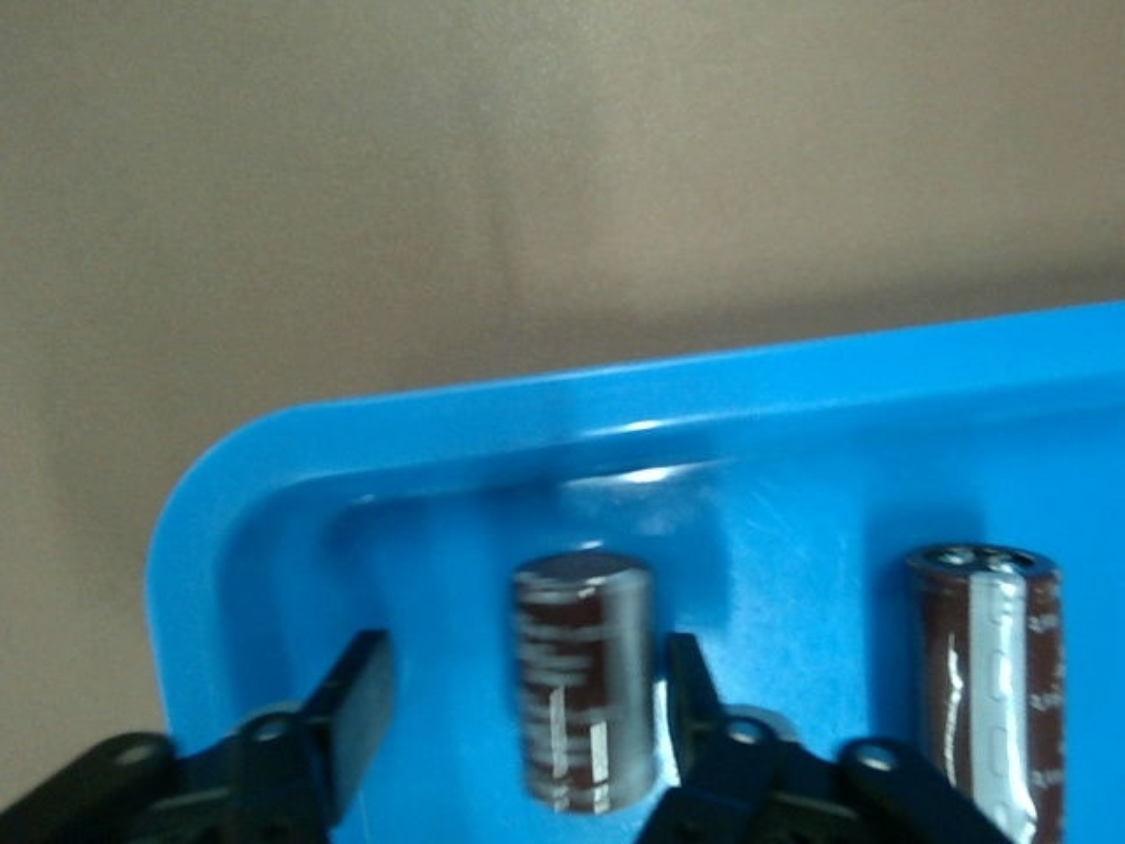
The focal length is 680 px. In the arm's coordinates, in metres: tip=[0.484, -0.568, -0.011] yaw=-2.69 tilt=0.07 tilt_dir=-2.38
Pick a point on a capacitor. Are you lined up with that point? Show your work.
Capacitor: at (987, 598)
Going straight down, the gripper lands at: (525, 687)
Gap right in the image ≈ 0.094 m
Gap up in the image ≈ 0.028 m
Image right, in the arm's axes = (cos(yaw), sin(yaw)) = (cos(-2.69), sin(-2.69)) = (-0.900, -0.436)
Image up, in the arm's axes = (-sin(yaw), cos(yaw)) = (0.436, -0.900)
Move = gap right * image right + gap up * image up = 0.094 * (-0.900, -0.436) + 0.028 * (0.436, -0.900) = (-0.072, -0.066) m
Target = tip + move = (0.484, -0.568) + (-0.072, -0.066) = (0.412, -0.634) m
Length of the move = sqrt((-0.072)^2 + (-0.066)^2) = 0.098 m
Lined up (within 0.02 m)? 0.098 >= 0.02, so no
